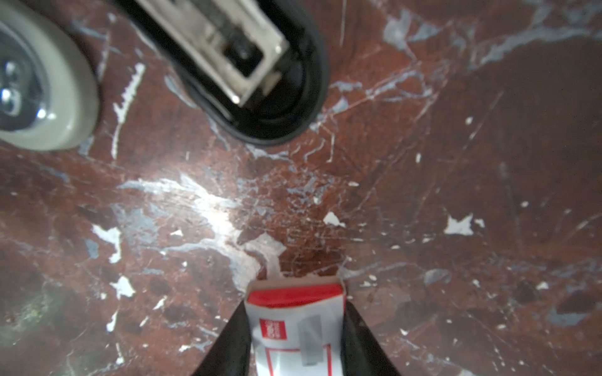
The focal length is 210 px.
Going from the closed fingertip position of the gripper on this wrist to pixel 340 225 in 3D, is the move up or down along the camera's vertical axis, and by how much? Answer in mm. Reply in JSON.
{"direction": "up", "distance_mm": 37}

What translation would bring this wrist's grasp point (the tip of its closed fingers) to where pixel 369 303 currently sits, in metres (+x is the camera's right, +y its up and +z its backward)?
(0.035, 0.002, -0.001)

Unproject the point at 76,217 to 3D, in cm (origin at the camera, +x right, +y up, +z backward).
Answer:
(-8.4, -1.0, -8.2)

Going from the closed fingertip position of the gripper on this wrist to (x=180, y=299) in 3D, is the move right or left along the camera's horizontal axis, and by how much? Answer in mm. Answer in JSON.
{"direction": "left", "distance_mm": 49}

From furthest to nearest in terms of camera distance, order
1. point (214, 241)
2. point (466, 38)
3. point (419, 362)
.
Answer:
1. point (419, 362)
2. point (214, 241)
3. point (466, 38)

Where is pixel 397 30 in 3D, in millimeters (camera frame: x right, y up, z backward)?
(31, 44, -62)

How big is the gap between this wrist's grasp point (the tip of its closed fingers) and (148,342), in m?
0.073

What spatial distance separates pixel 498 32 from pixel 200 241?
0.118m

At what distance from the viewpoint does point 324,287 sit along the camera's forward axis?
0.279 feet

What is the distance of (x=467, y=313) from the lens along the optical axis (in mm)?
97

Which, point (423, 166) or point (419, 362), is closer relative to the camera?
point (423, 166)

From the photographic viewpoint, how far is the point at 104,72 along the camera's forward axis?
66 millimetres

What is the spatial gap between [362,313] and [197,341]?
8.0 centimetres

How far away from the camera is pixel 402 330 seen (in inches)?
3.97

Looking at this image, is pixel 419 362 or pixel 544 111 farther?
pixel 419 362

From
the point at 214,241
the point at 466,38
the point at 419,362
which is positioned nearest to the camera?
the point at 466,38

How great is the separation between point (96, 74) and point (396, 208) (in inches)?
4.30

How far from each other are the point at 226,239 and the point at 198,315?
0.138 ft

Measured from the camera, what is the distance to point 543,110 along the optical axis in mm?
69

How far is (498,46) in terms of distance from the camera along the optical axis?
0.063 metres

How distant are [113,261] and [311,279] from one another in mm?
83

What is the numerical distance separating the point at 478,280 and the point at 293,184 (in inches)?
3.54

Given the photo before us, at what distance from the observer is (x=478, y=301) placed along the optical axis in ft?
0.312

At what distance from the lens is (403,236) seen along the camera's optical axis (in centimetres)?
8.4

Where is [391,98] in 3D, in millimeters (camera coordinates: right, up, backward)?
(31, 27, -68)

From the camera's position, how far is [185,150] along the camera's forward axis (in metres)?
0.073
